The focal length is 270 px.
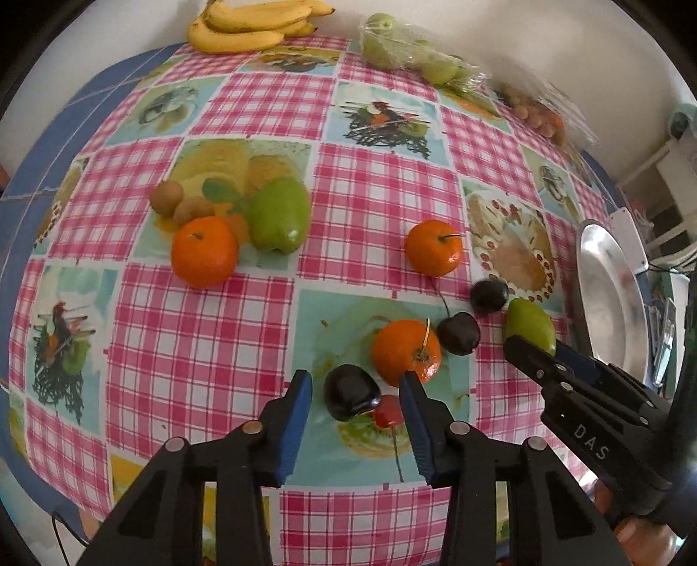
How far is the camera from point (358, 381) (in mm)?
127

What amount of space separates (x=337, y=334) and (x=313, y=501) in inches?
3.93

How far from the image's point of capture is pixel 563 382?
0.099m

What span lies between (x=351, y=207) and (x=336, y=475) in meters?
0.169

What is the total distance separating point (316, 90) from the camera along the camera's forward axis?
207mm

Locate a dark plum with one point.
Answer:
(351, 392)

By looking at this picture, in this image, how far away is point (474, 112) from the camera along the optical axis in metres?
0.253

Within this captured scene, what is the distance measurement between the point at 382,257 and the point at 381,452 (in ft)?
0.392

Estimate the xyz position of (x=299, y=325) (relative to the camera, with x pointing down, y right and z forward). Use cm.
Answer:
(1.1, -3.0, 14.8)

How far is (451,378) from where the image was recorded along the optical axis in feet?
0.516

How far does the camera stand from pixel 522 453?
0.197 feet

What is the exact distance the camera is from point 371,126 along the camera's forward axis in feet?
0.672

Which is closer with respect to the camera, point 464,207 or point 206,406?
point 206,406

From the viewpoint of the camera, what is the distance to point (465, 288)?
177mm

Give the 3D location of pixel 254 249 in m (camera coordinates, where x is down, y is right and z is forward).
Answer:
(-0.035, -0.061, 0.154)

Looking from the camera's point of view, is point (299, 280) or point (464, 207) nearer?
point (299, 280)

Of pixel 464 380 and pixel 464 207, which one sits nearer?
pixel 464 380

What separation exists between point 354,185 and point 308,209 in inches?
2.21
